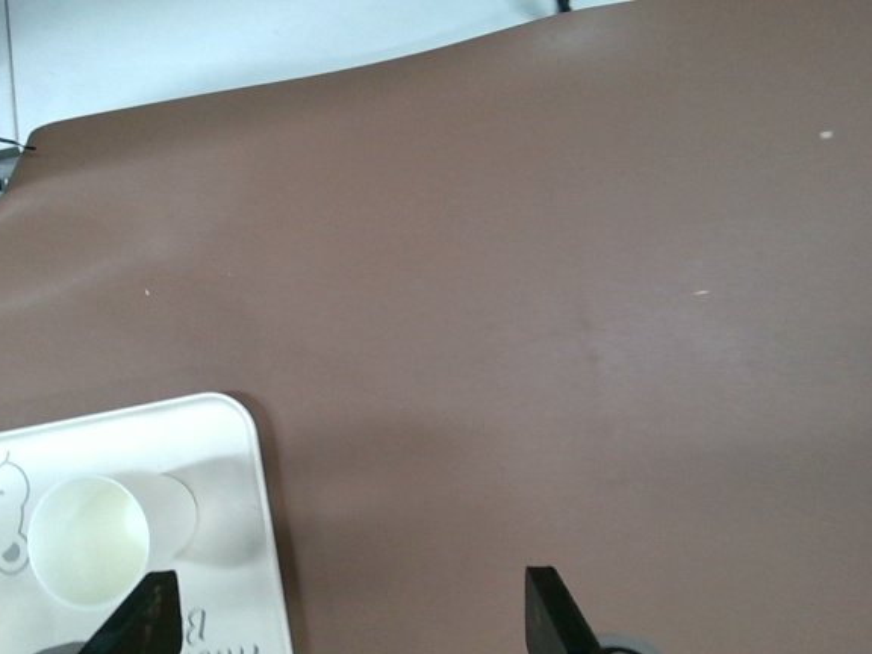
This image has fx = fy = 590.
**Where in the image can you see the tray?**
(230, 607)

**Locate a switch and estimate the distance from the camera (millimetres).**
No switch in this image.

